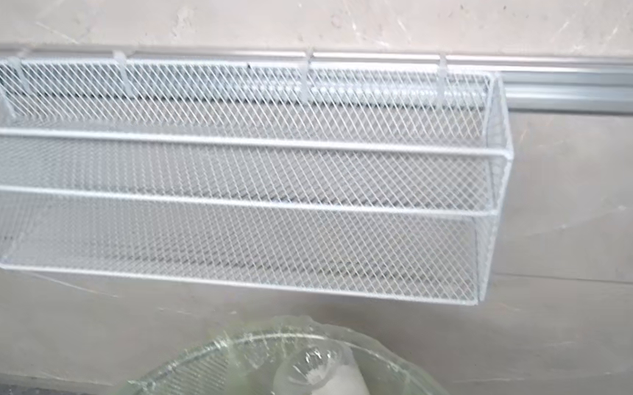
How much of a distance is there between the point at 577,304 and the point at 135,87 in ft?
1.531

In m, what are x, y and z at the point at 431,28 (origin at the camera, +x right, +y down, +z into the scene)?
(0.091, -0.120, 0.401)

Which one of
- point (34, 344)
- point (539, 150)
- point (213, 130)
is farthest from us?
point (34, 344)

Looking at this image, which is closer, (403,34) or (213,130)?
(403,34)

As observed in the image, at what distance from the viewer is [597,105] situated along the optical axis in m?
0.375

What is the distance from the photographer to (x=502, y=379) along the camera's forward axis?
0.560 m

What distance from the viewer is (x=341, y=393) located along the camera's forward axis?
348 millimetres

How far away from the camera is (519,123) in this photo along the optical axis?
42.0cm

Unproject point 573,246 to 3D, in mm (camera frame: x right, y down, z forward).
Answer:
(250, 46, 461)

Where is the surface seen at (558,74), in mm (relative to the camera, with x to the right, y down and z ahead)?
(182, -84, 374)

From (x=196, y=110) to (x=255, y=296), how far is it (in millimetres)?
220

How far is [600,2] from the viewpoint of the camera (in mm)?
366

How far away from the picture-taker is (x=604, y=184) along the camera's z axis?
426mm

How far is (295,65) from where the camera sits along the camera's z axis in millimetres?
411

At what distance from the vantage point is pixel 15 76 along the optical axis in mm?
461

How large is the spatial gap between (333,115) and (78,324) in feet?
1.505

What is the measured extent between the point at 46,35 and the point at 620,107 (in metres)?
0.479

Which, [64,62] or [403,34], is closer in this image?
[403,34]

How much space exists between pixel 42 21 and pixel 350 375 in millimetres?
383

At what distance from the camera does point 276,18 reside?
423 mm

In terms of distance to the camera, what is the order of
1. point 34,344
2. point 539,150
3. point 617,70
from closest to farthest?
point 617,70 < point 539,150 < point 34,344

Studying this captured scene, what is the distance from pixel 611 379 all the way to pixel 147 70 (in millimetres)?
567

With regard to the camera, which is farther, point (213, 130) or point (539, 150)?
point (213, 130)
